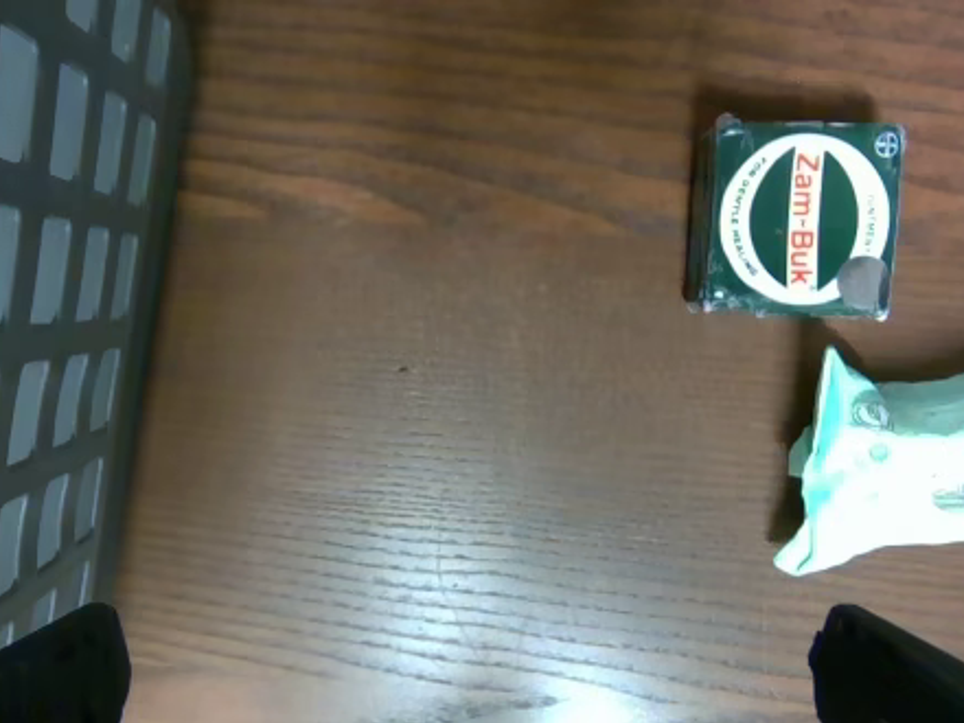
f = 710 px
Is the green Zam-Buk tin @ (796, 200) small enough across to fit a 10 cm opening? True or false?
true

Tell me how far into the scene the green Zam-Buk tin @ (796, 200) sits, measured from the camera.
23.1 cm

